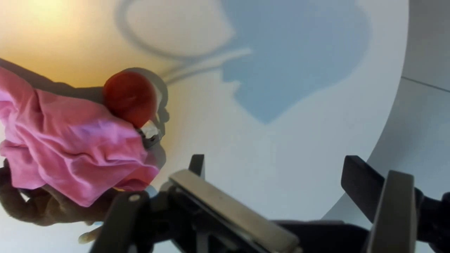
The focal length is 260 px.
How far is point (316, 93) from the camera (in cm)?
49.2
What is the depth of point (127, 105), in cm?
34.7
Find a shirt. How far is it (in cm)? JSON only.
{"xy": [70, 140], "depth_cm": 34.6}
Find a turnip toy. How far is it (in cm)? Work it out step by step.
Pixel: (129, 98)
Endpoints: (110, 77), (152, 118)
Size in pixels = √((152 - 110)² + (118 - 77)²) = 59 px
True size ≈ 7.8 cm
Depth = focal length × true size / size in pixels = 260 × 7.8 / 59 = 34.4 cm
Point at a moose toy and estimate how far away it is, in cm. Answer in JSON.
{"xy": [53, 207], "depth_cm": 39.1}
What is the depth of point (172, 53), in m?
0.39
